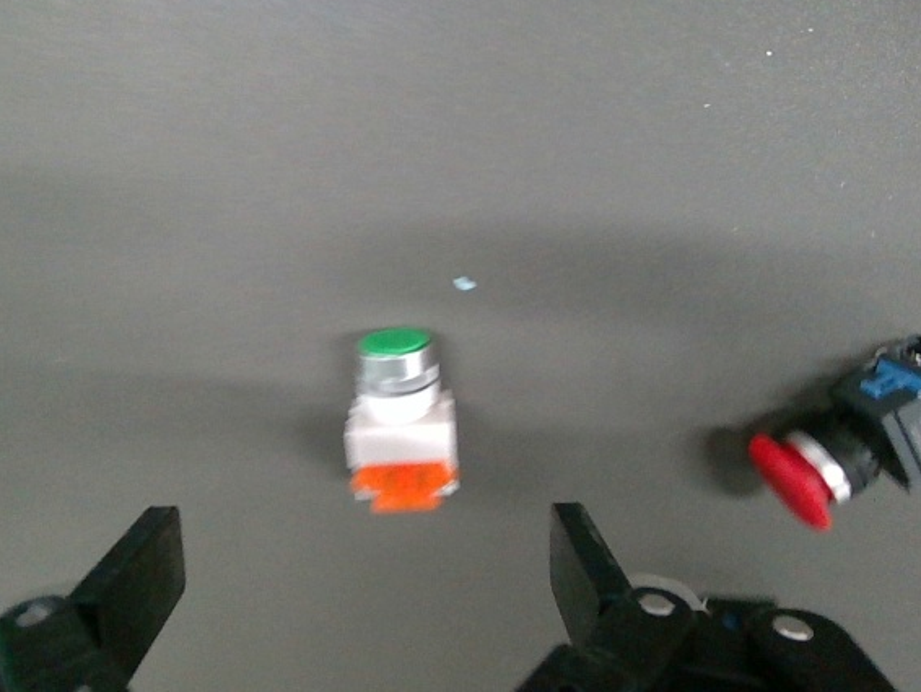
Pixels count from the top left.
How far vertically does the green button sit from the gripper's forward line, in the gripper's own frame? Use m. A rough figure will do. Positive means down. -> -0.04
remaining fingertip advance to the green button? Use m. A rough figure will do. -> 0.07
